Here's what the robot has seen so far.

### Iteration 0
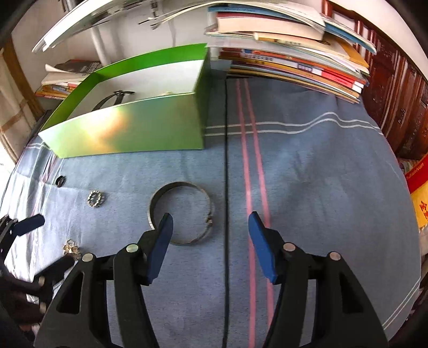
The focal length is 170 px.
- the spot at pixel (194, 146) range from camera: 18 centimetres
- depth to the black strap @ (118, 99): 25 centimetres

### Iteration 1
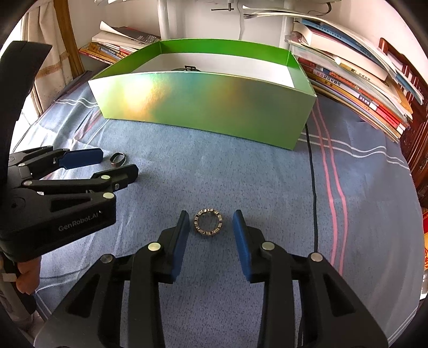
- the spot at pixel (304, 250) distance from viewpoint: 11 centimetres
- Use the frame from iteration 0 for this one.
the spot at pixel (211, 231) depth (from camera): 14 centimetres
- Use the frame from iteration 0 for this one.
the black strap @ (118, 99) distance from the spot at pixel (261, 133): 25 centimetres
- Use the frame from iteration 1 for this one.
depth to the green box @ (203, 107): 16 centimetres
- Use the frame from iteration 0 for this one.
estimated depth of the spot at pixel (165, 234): 10 centimetres
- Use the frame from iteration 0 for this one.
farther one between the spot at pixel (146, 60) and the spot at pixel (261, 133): the spot at pixel (146, 60)
